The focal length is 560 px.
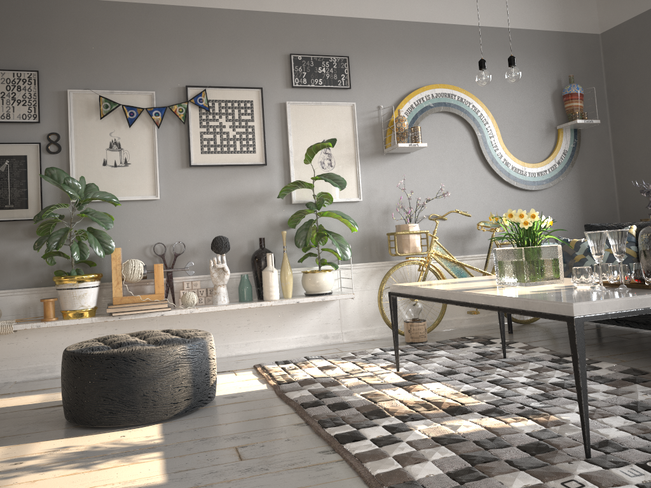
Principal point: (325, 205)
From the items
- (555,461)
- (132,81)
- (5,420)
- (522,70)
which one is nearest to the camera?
(555,461)

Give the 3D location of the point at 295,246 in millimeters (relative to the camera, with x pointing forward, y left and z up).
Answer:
(4335, 228, -313)

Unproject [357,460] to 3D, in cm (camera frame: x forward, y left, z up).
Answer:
(191, -11, -86)

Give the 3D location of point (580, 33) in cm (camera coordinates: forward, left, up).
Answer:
(537, -244, 164)

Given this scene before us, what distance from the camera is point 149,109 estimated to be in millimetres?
4048

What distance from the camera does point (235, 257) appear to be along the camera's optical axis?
419 centimetres

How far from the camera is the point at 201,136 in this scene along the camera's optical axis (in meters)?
4.17

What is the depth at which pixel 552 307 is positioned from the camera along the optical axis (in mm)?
1901

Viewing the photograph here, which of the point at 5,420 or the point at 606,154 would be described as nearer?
the point at 5,420

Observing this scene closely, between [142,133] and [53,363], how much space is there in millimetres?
1672

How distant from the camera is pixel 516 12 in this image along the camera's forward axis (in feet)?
16.9

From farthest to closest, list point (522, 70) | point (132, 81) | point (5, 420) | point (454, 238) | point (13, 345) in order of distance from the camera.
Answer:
point (522, 70) > point (454, 238) > point (132, 81) > point (13, 345) > point (5, 420)

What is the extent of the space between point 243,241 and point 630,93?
3738 mm

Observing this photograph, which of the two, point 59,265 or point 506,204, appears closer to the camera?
point 59,265

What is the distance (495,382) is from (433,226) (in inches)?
80.9

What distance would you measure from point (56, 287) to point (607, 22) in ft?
17.2

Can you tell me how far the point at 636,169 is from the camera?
201 inches

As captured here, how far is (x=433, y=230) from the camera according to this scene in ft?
15.4

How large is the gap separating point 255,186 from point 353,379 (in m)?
1.80

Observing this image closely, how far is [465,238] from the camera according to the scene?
15.7ft

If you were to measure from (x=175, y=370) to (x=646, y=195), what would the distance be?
2.11m

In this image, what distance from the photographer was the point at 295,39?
4.49 m
